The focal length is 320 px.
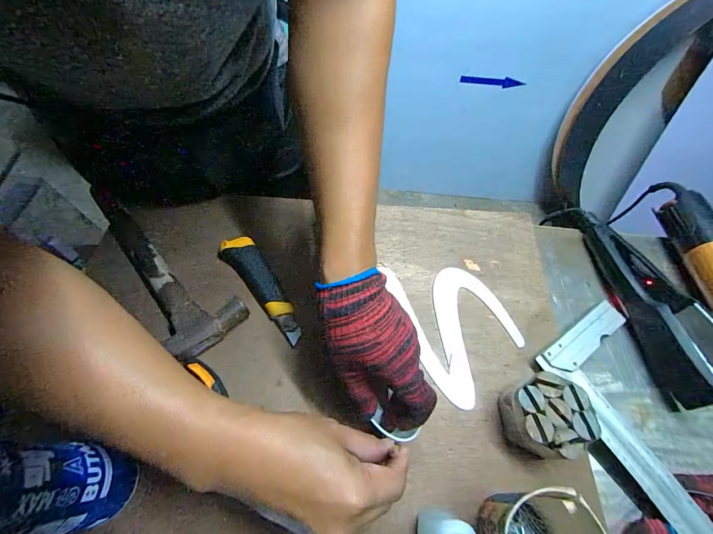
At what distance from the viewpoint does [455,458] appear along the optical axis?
0.33 metres

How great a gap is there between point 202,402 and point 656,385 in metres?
0.50

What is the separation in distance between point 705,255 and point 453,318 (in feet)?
1.15

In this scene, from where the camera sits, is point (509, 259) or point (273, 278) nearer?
point (273, 278)

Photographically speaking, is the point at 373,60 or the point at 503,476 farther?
the point at 503,476

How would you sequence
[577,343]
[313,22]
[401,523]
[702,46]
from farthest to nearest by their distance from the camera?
[702,46] → [577,343] → [401,523] → [313,22]

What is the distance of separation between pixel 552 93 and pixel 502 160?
26.1cm

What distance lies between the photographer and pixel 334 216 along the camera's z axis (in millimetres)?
281

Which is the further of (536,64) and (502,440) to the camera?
(536,64)

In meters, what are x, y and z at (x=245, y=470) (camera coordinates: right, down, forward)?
(-0.074, 0.136, 0.215)

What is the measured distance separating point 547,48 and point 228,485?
4.787 ft

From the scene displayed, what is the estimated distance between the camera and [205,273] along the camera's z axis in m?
0.42

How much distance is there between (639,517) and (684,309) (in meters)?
0.24

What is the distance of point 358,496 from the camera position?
0.685 feet

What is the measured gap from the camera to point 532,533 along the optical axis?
280 millimetres

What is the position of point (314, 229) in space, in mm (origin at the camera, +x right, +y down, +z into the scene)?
(-59, -52, 453)

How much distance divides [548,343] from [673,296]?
182 mm

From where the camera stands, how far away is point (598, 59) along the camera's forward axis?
3.297 ft

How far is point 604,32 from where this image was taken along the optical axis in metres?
0.99

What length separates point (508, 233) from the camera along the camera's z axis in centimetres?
46.4

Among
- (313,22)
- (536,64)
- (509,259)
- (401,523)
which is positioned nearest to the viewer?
(313,22)

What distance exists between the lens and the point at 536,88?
43.89 inches

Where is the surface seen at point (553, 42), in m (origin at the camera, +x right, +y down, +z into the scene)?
(0.670, -0.764, 1.094)
